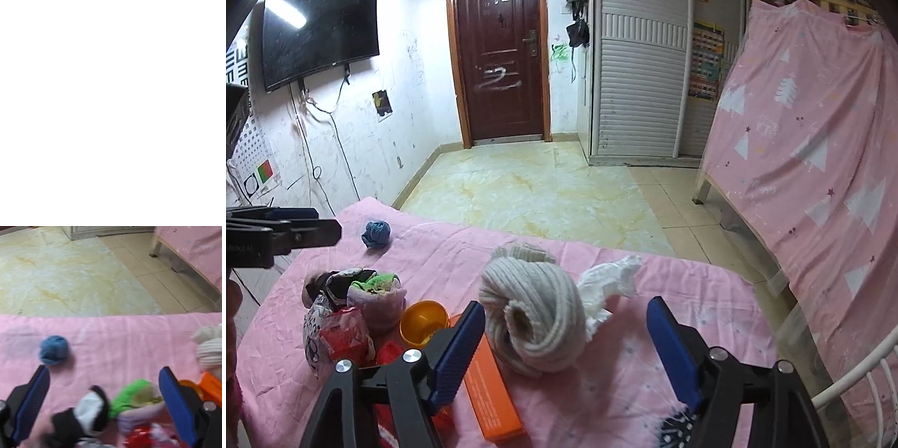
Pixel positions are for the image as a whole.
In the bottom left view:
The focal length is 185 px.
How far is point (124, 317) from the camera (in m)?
0.270
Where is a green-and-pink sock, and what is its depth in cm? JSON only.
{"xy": [134, 396], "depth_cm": 16.7}
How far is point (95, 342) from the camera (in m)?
0.232
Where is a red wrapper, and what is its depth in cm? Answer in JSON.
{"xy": [143, 440], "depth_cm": 13.5}
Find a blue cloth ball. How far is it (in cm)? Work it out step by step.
Position in the image: (55, 350)
Edges: (38, 353), (69, 347)
Span in pixels = √((69 − 38)² + (353 − 347)²) = 32 px
Physical span ≈ 3.6 cm
Distance from the camera = focal length × physical span ÷ span in pixels = 185 × 3.6 ÷ 32 = 20.8 cm
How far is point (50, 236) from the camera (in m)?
1.886
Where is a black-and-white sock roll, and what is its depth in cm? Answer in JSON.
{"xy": [83, 417], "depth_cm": 14.3}
